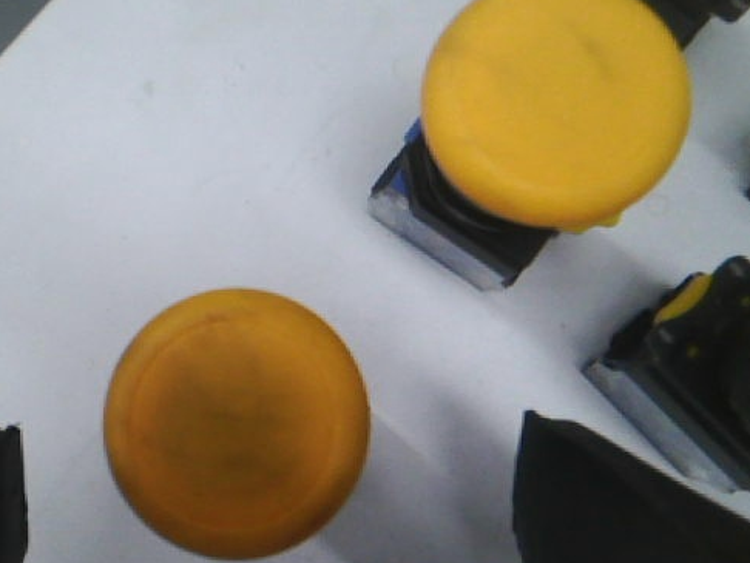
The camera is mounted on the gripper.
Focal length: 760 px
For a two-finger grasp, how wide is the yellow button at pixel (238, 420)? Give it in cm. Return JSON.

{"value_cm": 3.8}

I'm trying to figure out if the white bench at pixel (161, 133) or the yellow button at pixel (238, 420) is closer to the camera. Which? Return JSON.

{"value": "yellow button"}

